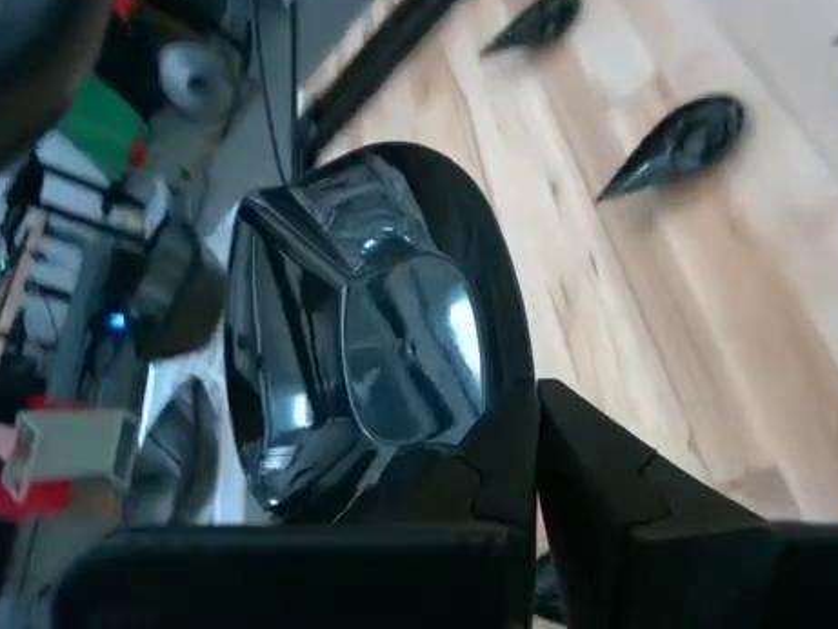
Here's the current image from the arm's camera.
The wavy-edged black dish at (x=380, y=348) and the glossy black teardrop-shaped mini plate at (x=691, y=139) sit about 280 mm from each other.
